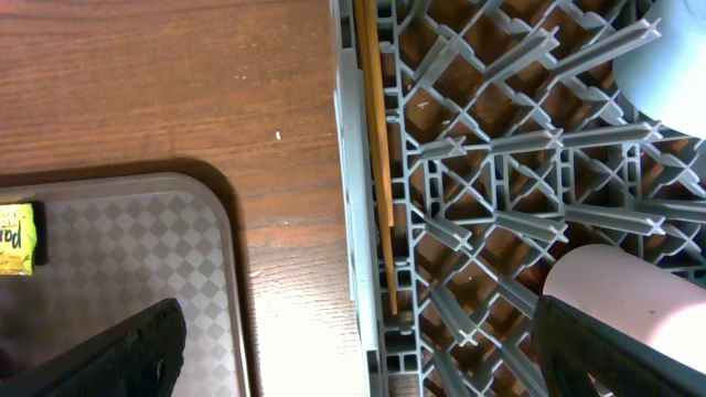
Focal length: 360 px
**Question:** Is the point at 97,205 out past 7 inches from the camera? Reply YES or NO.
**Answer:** YES

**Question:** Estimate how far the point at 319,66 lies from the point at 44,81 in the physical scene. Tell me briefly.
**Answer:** Around 8.7 inches.

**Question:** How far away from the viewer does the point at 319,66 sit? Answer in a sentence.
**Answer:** Its depth is about 11.1 inches.

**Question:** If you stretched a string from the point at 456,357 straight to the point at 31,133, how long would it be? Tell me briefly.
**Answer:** Best guess: 15.2 inches.

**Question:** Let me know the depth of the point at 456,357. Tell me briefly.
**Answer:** Estimated at 11.2 inches.

